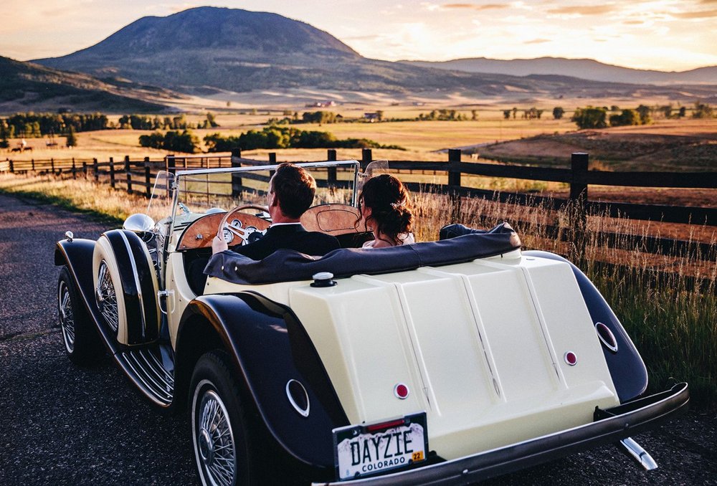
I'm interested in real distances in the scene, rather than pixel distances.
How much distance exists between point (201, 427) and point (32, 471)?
121cm

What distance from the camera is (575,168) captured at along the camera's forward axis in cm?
719

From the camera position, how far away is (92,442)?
3670 mm

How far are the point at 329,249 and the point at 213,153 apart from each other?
158ft

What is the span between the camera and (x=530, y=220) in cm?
757

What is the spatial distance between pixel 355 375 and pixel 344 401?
0.38 ft

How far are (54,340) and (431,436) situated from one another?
435 cm

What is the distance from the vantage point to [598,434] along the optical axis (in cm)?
258

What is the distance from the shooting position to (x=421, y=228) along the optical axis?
8023mm

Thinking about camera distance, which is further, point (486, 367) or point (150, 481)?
point (150, 481)

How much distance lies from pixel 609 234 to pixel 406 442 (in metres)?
4.90

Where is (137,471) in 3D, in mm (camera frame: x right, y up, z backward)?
(-1194, -1233, -3338)

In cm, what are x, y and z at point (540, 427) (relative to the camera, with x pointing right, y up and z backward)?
(78, -80, -266)

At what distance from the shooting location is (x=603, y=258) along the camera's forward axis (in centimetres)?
633

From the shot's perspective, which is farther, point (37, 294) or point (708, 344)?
point (37, 294)

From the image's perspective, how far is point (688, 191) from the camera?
21.1m

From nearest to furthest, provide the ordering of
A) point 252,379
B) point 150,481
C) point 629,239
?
point 252,379 → point 150,481 → point 629,239

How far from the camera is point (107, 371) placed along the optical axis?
4832 millimetres

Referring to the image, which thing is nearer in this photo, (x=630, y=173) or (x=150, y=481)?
(x=150, y=481)

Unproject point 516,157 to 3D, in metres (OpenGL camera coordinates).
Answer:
(12.69, 6.88, -49.62)

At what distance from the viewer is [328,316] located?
2504 millimetres

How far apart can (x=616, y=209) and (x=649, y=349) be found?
257cm

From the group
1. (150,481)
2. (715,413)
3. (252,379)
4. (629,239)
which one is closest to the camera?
(252,379)
